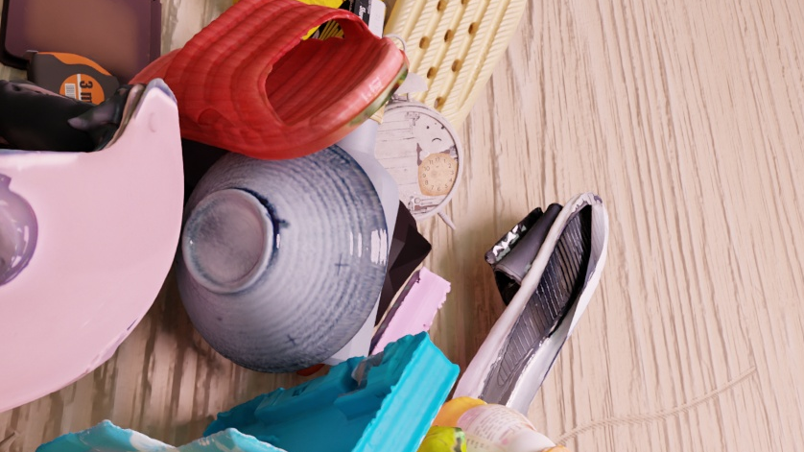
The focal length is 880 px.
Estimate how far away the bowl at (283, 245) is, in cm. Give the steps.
Edge pixels: (283, 159), (283, 373)
Physical size ≈ 11.4 cm
Apparent size = 373 − 159 = 214 px
Depth = focal length × physical size ÷ apparent size = 880 × 11.4 ÷ 214 = 46.9 cm
